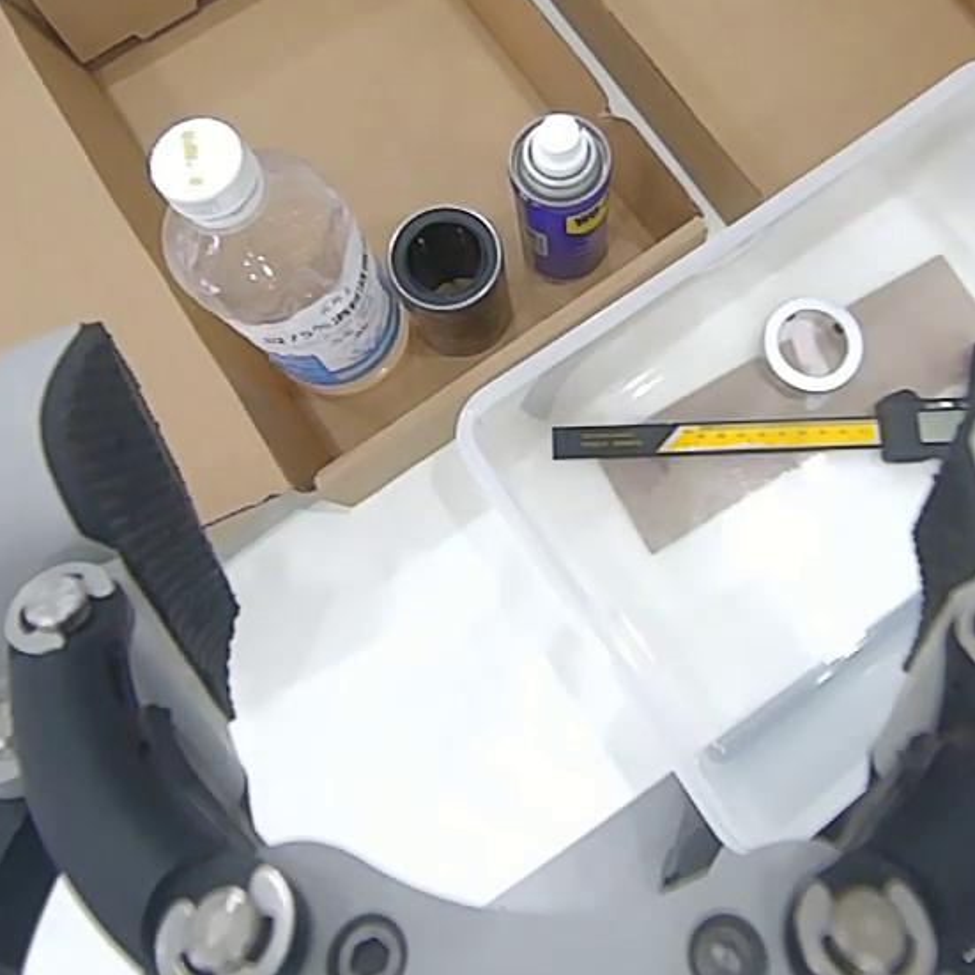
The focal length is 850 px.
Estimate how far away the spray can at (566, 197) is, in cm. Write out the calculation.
Actual size ≈ 4.0 cm
Endpoints: (515, 197), (611, 197)
Size in pixels = 611 - 515 = 96 px
Distance = focal length * actual size / size in pixels = 850 * 4.0 / 96 = 35.4 cm
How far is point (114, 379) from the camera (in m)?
0.113
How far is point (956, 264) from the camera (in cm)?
45.0
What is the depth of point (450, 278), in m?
0.409
